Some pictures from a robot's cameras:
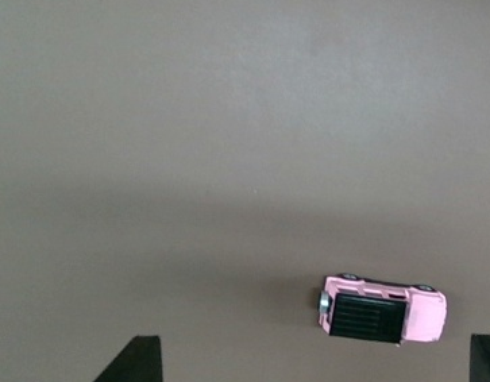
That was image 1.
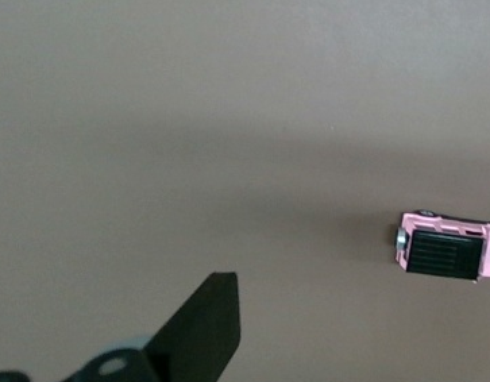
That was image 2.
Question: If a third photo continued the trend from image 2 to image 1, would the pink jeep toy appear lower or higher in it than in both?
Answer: lower

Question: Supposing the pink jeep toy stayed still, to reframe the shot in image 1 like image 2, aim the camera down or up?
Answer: down

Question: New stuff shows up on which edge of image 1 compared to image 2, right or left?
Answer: right

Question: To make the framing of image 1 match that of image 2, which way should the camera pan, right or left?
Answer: left

